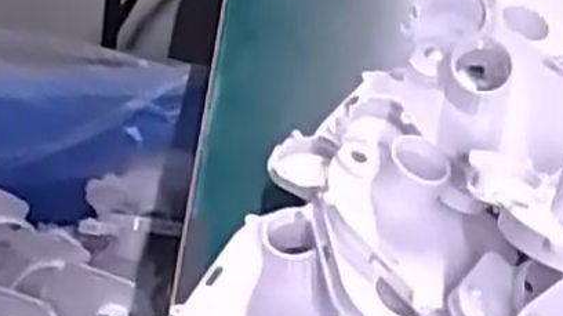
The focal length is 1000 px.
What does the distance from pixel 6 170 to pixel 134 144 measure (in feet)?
0.342

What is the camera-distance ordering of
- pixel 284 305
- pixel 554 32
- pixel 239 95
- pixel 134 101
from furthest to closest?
pixel 134 101 → pixel 239 95 → pixel 554 32 → pixel 284 305

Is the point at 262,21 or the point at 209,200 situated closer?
the point at 209,200

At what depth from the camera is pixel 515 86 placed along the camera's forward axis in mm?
404

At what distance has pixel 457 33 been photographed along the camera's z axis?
44.0 cm

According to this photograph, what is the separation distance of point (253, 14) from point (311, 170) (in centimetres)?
12.2

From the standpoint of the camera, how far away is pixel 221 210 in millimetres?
472

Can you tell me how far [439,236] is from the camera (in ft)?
1.360

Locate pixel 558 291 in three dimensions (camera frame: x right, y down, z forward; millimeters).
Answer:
(100, 49, 356)

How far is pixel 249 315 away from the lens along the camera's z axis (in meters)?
0.424

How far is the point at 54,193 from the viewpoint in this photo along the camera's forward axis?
808mm

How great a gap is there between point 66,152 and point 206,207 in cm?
34.1

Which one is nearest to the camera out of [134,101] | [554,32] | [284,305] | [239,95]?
[284,305]

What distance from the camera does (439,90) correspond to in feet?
1.415

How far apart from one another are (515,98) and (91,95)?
426mm

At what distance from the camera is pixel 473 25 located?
437 mm

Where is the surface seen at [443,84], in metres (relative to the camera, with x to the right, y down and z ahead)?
(0.070, -0.032, 0.429)

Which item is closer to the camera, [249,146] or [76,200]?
[249,146]

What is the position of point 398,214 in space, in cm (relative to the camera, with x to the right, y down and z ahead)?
(4.8, 2.3, 41.4)

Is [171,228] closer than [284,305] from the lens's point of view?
No

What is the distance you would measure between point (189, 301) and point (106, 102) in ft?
1.178

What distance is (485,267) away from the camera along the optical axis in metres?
0.389

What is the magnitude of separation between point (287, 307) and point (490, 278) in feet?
0.289
